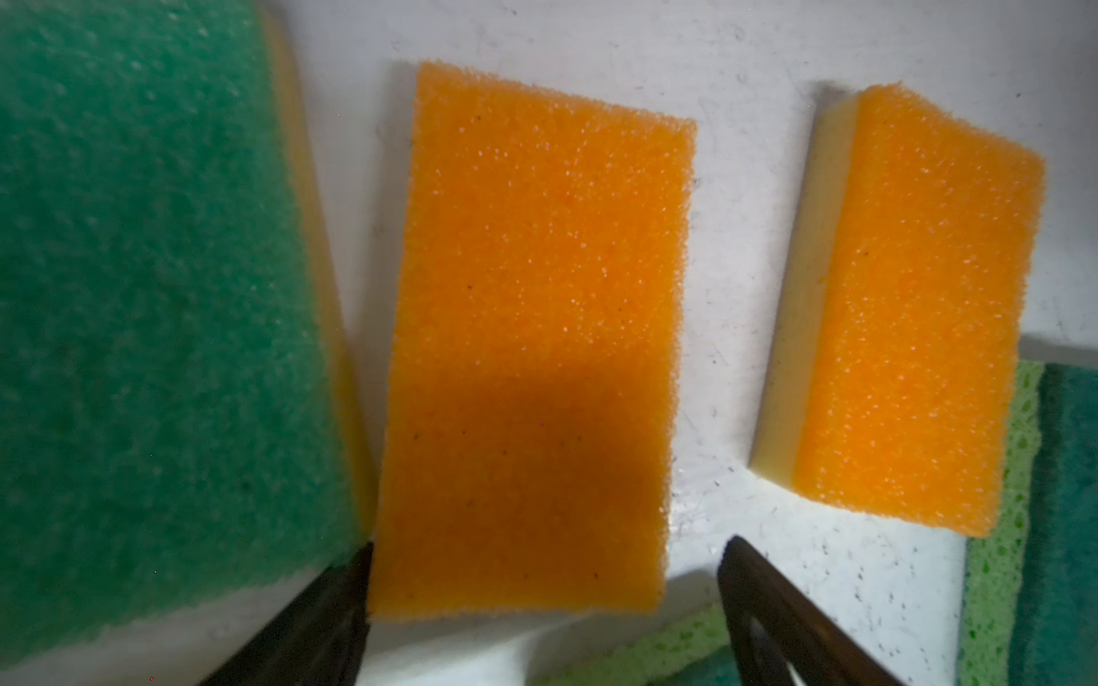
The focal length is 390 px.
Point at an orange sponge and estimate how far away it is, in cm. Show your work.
Pixel: (524, 501)
Endpoints: (394, 339), (677, 366)
Size in the image = sqrt((677 - 394)^2 + (366 - 339)^2) = 284 px
Real size: about 7.1 cm
Distance from the camera = focal length * real size / size in the image = 390 * 7.1 / 284 = 9.8 cm
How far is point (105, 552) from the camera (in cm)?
7.4
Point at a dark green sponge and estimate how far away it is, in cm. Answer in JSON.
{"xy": [177, 482], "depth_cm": 7.6}
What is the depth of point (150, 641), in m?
0.091
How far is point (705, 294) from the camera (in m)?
0.122
